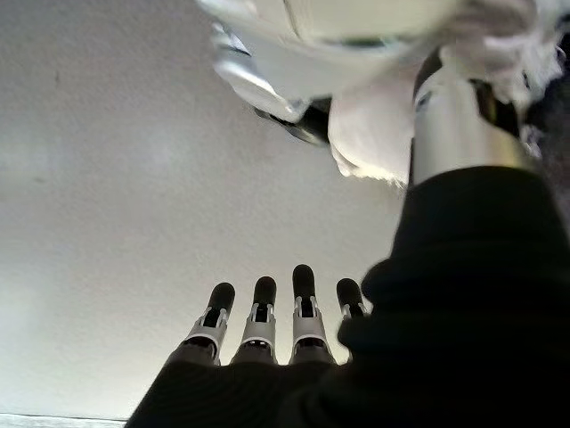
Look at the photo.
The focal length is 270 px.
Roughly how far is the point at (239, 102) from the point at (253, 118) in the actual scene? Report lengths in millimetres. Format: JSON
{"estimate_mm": 38}

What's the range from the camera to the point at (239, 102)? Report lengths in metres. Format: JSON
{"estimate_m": 0.528}

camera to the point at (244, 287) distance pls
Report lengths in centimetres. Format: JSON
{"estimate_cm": 64.6}

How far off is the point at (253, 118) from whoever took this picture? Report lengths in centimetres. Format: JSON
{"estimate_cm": 53.6}

